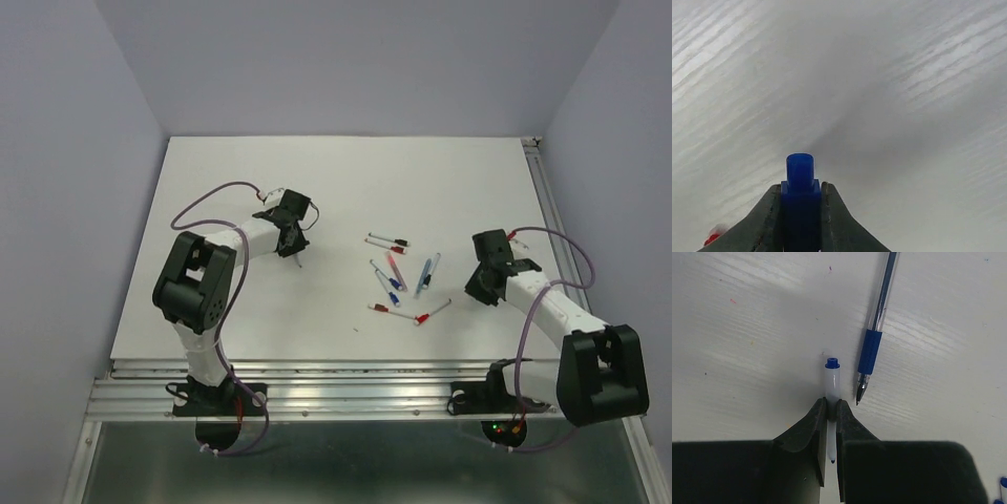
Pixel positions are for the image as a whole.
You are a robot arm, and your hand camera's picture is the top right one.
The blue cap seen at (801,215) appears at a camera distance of 0.122 metres.
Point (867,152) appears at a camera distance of 0.161 metres.
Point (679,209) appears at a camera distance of 0.171 metres.
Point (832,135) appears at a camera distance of 0.158 metres.
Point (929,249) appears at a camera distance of 0.178 metres.
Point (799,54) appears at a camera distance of 0.147 metres.
